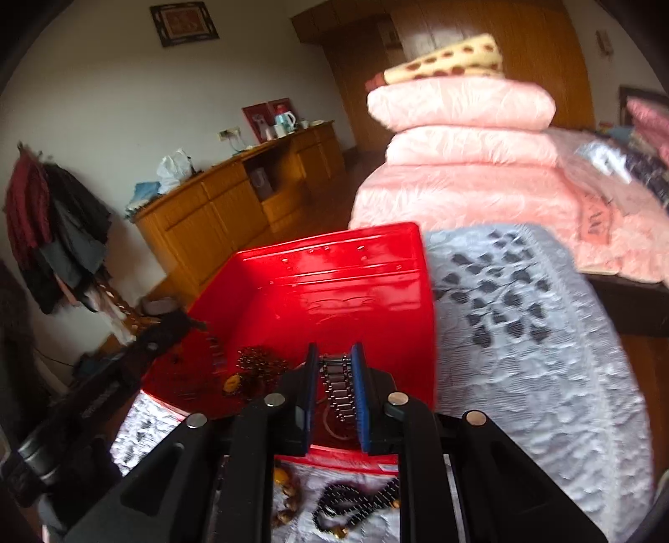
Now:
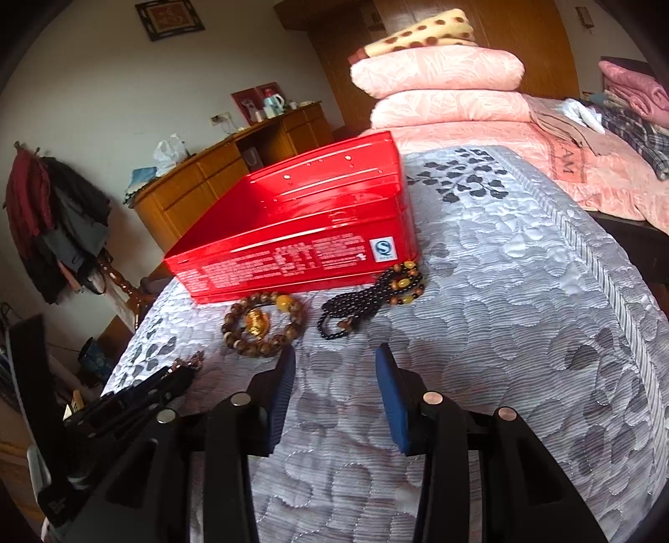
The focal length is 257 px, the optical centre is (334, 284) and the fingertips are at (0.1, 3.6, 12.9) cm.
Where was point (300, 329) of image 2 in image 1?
[294, 513]
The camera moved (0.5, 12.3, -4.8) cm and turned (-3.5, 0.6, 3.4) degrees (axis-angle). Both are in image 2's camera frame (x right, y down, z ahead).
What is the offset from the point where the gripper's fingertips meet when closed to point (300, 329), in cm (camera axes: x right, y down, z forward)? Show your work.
In image 1: (294, 513)
Lens distortion: too large to triangulate
Depth by eye ~ 18.6 cm
Right of the camera = (x - centre x) * depth / focal length = (300 - 334) * 18.6 / 257 = -2.5 cm
Down from the camera = (y - centre y) * depth / focal length = (329 - 284) * 18.6 / 257 = 3.3 cm
From the fingertips = (right, down, depth) - fingertips = (-2.5, 3.3, 18.6) - (0.1, 3.6, 12.9) = (-2.6, -0.3, 5.7) cm
Between the fingers? no
